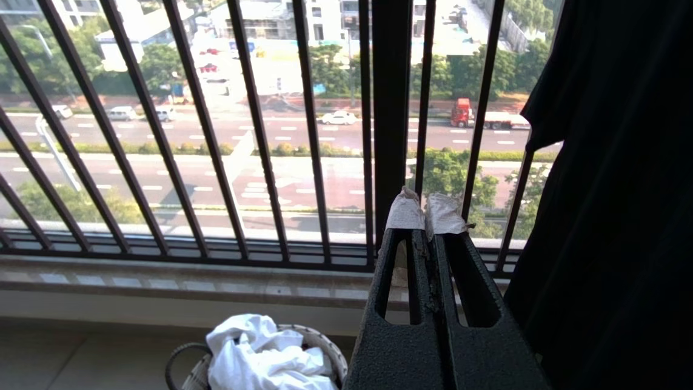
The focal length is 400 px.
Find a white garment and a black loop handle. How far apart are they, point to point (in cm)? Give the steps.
White garment: pixel (273, 387), depth: about 83.0 cm
Black loop handle: pixel (176, 352), depth: about 90.4 cm
Gap in the image plane: about 25.0 cm
Depth gap = 90.4 - 83.0 = 7.4 cm
Total distance = sqrt(gap in the image plane^2 + depth gap^2) = sqrt(25.0^2 + 7.4^2) = 26.1 cm
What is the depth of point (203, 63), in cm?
87.3
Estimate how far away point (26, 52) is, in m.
0.878
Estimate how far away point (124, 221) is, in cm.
122.4
